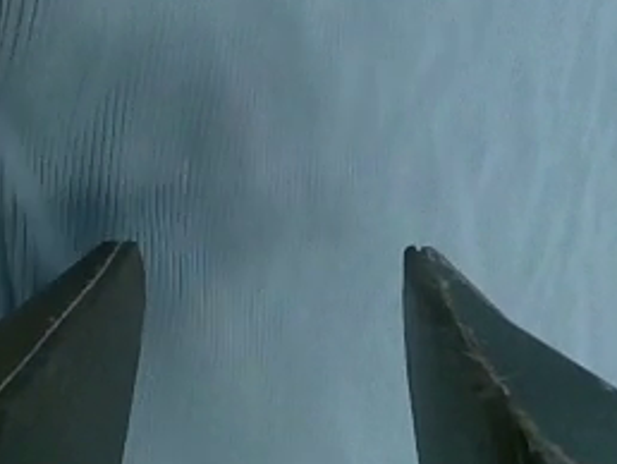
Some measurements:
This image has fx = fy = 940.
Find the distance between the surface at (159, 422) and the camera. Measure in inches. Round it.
7 in
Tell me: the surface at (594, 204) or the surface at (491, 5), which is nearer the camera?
the surface at (491, 5)
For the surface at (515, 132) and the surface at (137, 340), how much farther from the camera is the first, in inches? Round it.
3 in
